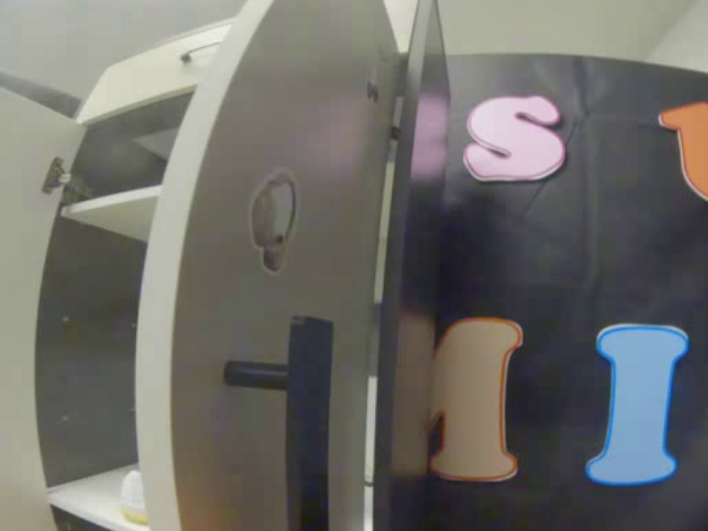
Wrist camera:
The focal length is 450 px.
- Which is closest to the camera between the spot at <477, 500> and the spot at <264, 158>?
= spot at <264, 158>
- Checking: how far is the spot at <264, 158> from the spot at <129, 152>, in inches?
= 25.2
- Report the depth value at the spot at <224, 182>. Report lengths in inches.
= 5.8
- How big is the depth gap between the spot at <476, 262> and the spot at <81, 352>, in inches?
= 6.0
- What depth does the camera see the spot at <94, 487> at, in inches?
= 20.1
- The spot at <224, 182> and the spot at <477, 500>: distance, in inches?
= 29.3
